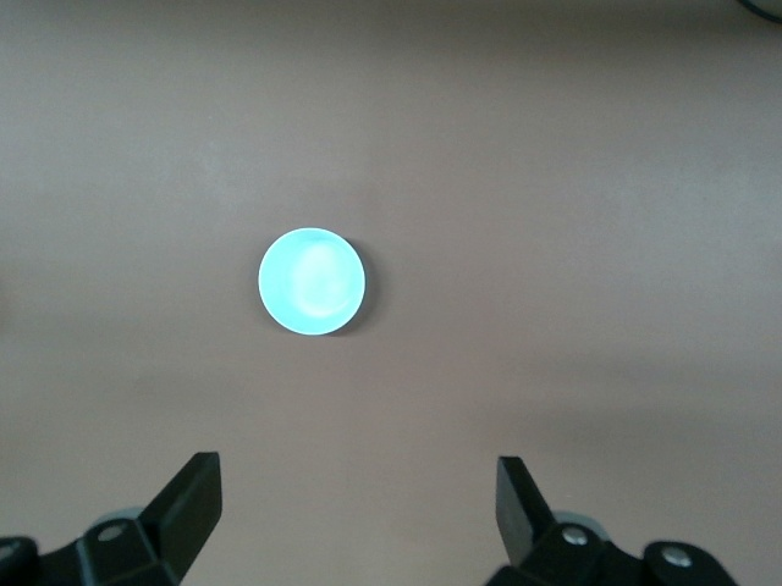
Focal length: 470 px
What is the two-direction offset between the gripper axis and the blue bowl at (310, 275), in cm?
8.5 to the left, 3.6 up
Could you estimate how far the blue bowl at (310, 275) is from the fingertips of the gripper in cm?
41.9
